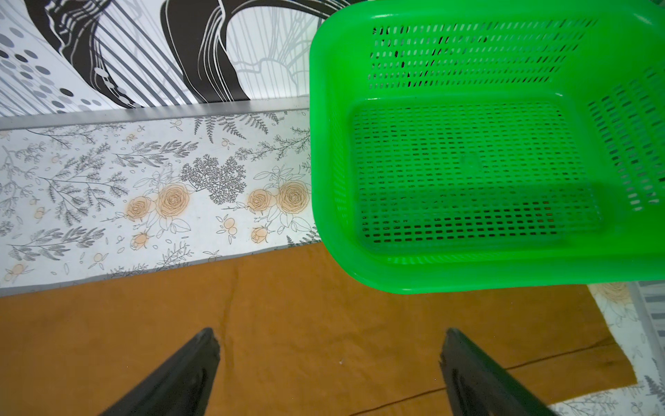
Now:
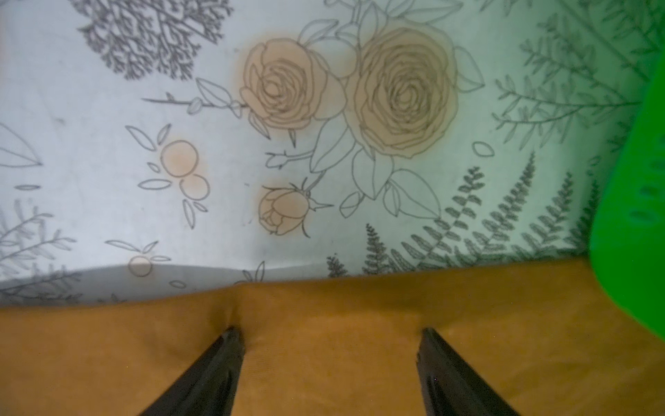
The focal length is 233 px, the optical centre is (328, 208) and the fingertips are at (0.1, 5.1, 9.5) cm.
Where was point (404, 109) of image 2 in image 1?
[293, 200]
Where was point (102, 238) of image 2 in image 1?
[202, 251]
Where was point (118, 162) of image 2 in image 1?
[211, 226]
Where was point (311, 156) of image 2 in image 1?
[267, 217]
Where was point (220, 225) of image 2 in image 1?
[239, 242]
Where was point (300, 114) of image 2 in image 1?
[264, 206]
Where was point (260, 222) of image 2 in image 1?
[252, 239]
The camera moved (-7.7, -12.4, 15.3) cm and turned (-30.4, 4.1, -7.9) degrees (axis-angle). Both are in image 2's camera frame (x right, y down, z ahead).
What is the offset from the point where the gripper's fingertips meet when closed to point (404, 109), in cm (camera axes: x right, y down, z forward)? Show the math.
Same point in image 1: (293, 200)
Lens distortion: small
With the camera's turn undone = (293, 200) rotated by (30.4, -4.1, 7.9) degrees = (279, 52)
Parallax in x = 279 - 404 = -125 px
Pixels from centre = 279 - 328 = -49 px
Depth = (focal length · move right - pixels from centre · move ahead) / parallax = (233 · (-7.7) - (-49) · 15.3) / (-125) = (-1794.1 - (-749.7)) / (-125) = -1044.4 / (-125) = 8.4 cm
Right of the camera ≈ 2.7 cm
Down from the camera ≈ -3.3 cm
Offset = (right, down, depth) - fingertips = (2.7, -3.3, 8.4) - (0.1, 5.1, 9.5) = (2.6, -8.4, -1.1) cm
Between the fingers? no
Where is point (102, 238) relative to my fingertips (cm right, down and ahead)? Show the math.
Same point in image 1: (202, 251)
Lens distortion: small
With the camera's turn undone = (202, 251) rotated by (30.4, -4.1, 7.9) degrees = (174, 101)
Parallax in y = 101 - 238 = -137 px
Pixels from centre = 101 - 208 = -107 px
Depth = (focal length · move down - pixels from centre · move ahead) / parallax = (233 · (-12.4) - (-107) · 15.3) / (-137) = (-2889.2 - (-1637.1)) / (-137) = -1252.1 / (-137) = 9.1 cm
Right of the camera = (x - centre x) · depth / focal length = (102 - 328) · 9.1 / 233 = -8.8 cm
Down from the camera = (y - centre y) · depth / focal length = (238 - 208) · 9.1 / 233 = 1.2 cm
Offset = (right, down, depth) - fingertips = (-8.8, 1.2, 9.1) - (0.1, 5.1, 9.5) = (-8.9, -3.9, -0.4) cm
Between the fingers? no
